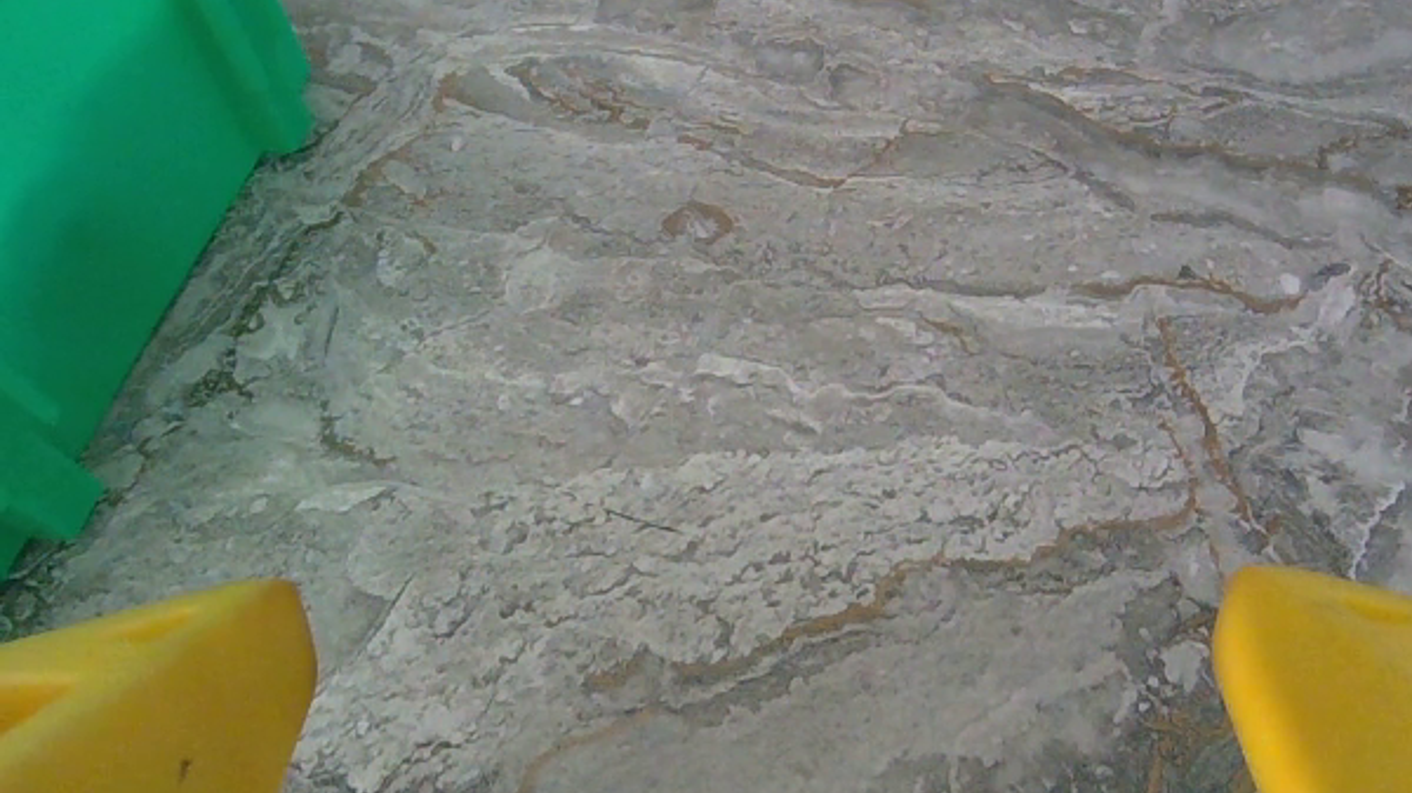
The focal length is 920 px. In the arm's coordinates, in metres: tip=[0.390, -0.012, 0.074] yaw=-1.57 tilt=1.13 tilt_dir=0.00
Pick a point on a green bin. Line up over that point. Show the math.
Green bin: pixel (95, 107)
Spot straight below the gripper: (763, 748)
Offset right in the image ~ -0.111 m
Offset up in the image ~ 0.087 m
Image right, in the arm's axes = (cos(yaw), sin(yaw)) = (cos(-1.57), sin(-1.57)) = (0.001, -1.000)
Image up, in the arm's axes = (-sin(yaw), cos(yaw)) = (1.000, 0.001)
Move = offset right * image right + offset up * image up = -0.111 * (0.001, -1.000) + 0.087 * (1.000, 0.001) = (0.087, 0.111) m
New position = tip + move = (0.390, -0.012) + (0.087, 0.111) = (0.477, 0.099) m
Length of the move = sqrt(0.087**2 + 0.111**2) = 0.141 m
Already lined up (within 0.02 m)? 0.141 >= 0.02, so no
